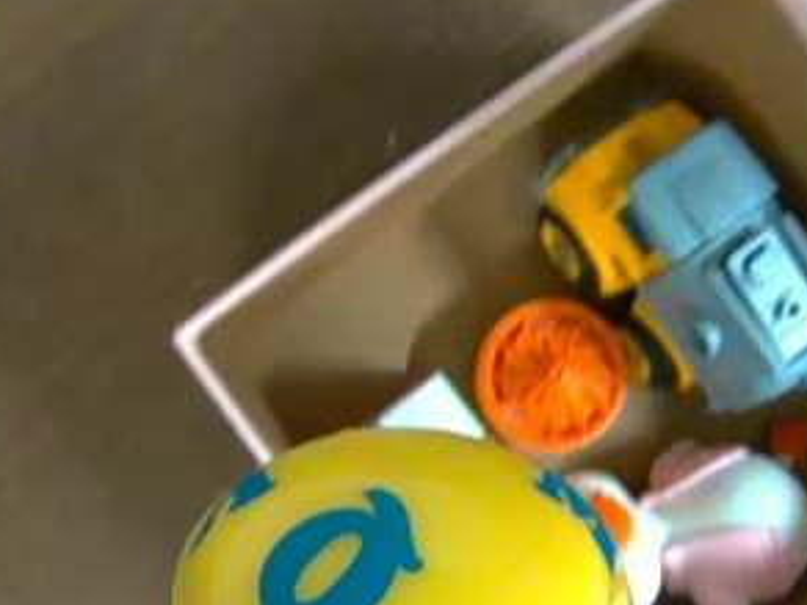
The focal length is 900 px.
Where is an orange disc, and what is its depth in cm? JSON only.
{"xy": [551, 374], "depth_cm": 30.3}
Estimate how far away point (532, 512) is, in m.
0.088
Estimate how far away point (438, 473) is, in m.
0.089
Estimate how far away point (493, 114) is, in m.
0.227
